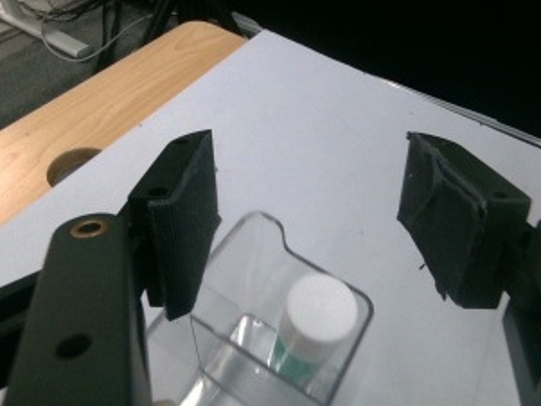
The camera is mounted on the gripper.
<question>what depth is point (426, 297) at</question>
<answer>25.4 centimetres</answer>
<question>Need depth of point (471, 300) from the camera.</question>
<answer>8.8 centimetres</answer>
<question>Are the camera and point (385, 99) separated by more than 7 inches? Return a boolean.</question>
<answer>true</answer>
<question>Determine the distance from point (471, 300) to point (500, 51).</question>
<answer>106.6 centimetres</answer>
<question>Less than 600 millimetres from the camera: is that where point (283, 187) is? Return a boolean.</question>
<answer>true</answer>
